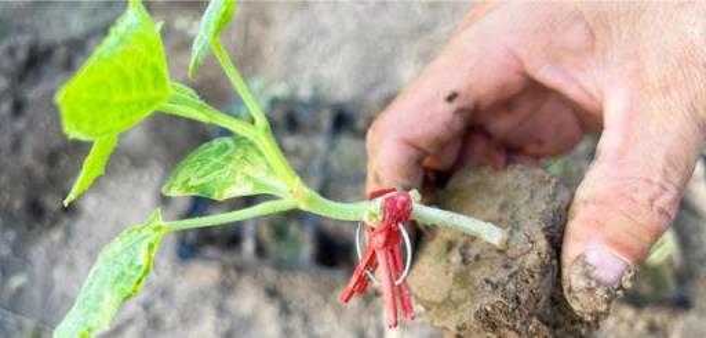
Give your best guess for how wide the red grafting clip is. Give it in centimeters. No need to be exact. My estimate is 1 centimetre.
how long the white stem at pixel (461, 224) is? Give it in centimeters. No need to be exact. around 2 centimetres
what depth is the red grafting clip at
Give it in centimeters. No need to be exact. 26 centimetres.
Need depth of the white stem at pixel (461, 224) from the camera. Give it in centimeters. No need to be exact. 27 centimetres from the camera.
